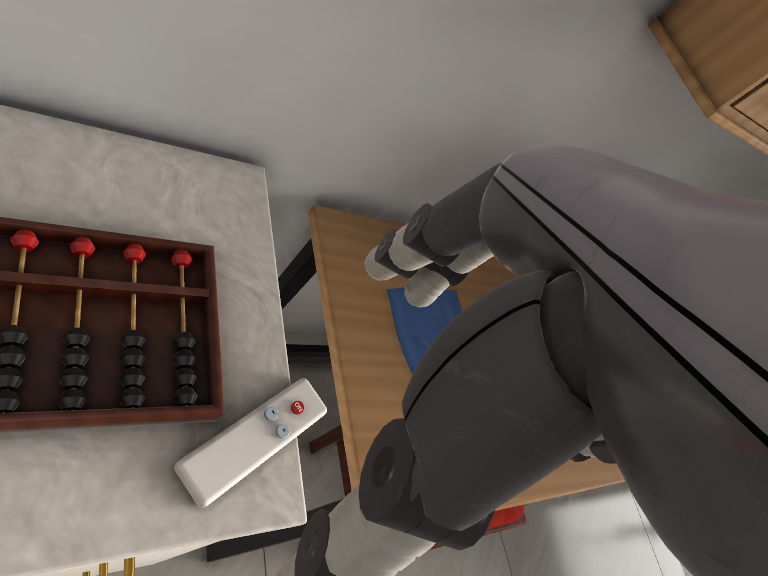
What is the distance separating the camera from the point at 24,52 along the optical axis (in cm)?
52.8

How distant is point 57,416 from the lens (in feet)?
1.402

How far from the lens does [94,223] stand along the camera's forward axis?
0.555 m

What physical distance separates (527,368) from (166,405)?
49.5 centimetres

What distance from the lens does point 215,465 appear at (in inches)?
19.25

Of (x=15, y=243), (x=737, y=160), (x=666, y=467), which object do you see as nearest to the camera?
(x=666, y=467)

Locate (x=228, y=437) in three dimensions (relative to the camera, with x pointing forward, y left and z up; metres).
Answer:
(0.508, 0.156, -0.150)

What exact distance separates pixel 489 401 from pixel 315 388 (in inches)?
58.84

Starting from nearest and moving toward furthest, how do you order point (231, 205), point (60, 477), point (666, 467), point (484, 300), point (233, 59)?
point (666, 467) < point (484, 300) < point (60, 477) < point (233, 59) < point (231, 205)

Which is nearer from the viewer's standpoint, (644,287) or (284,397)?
(644,287)

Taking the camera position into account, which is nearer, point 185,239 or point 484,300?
point 484,300

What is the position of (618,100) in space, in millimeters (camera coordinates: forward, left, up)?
(778, -361, 289)

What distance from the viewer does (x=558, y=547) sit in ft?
5.761

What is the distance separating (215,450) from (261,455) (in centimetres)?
4.7

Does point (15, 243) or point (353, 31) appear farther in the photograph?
point (353, 31)

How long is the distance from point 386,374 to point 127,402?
1.206 feet

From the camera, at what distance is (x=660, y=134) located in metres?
0.878

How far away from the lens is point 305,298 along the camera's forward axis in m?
1.175

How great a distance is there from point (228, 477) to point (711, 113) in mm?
656

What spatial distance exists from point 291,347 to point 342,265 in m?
0.536

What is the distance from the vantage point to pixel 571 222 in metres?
0.083

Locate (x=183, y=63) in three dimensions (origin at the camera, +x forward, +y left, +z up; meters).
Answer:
(0.576, 0.228, 0.256)

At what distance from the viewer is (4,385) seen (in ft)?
1.371
